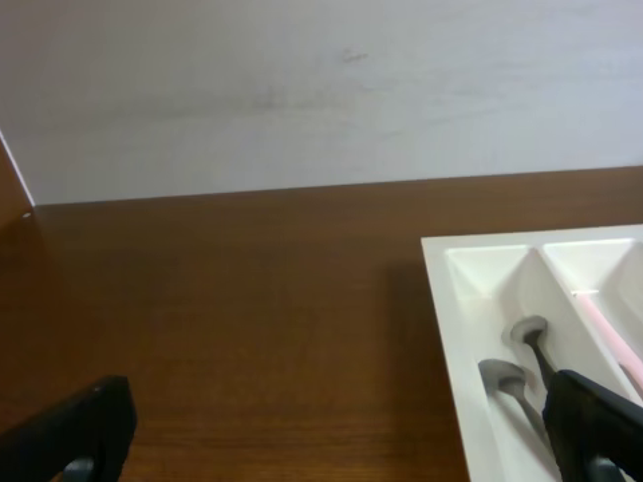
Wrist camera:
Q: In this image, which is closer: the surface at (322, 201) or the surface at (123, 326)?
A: The surface at (123, 326) is in front.
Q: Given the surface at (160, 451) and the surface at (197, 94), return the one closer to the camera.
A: The surface at (160, 451) is closest.
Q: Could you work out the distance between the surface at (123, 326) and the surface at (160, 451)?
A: Straight line: 15.3 cm.
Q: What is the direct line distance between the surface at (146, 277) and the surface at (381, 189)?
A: Roughly 31.3 cm.
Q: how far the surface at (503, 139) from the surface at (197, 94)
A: They're about 41.1 cm apart.
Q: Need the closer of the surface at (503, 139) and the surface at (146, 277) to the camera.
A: It's the surface at (146, 277).
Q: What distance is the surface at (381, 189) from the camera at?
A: I'd estimate 59.1 cm.
